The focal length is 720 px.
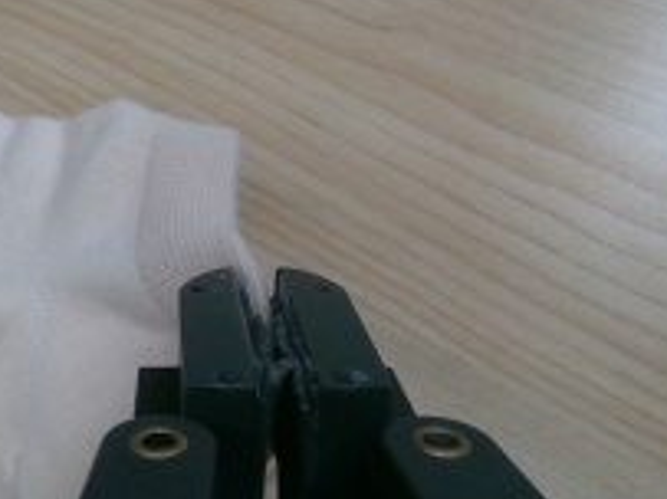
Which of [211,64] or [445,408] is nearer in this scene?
[445,408]

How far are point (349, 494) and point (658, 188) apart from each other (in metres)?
0.138

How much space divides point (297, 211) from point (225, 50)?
60mm

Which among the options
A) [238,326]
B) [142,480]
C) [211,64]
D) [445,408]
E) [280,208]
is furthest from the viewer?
[211,64]

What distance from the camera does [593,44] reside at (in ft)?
0.709

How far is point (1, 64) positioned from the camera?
0.192 metres

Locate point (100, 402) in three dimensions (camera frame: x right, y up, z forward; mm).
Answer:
(-41, -27, 120)

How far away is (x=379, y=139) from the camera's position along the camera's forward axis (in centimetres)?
18.8

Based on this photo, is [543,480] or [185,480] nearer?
[185,480]

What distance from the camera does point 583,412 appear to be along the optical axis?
152mm

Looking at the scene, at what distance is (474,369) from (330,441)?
8.2 centimetres

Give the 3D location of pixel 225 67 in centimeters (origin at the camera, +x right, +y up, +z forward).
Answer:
(-3.0, 5.0, 19.8)

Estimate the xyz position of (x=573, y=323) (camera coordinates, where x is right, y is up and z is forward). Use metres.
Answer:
(0.050, -0.016, 0.164)

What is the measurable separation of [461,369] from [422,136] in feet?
0.213

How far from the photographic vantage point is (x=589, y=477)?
145 millimetres

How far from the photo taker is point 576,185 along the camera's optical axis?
18.6 cm

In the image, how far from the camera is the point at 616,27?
0.725 ft

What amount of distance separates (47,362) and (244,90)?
99 mm

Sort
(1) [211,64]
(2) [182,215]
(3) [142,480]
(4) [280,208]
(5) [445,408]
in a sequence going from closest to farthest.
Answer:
(3) [142,480] < (2) [182,215] < (5) [445,408] < (4) [280,208] < (1) [211,64]

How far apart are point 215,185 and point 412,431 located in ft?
0.236

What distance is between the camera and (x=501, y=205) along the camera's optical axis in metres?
0.180

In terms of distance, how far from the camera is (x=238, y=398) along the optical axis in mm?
77
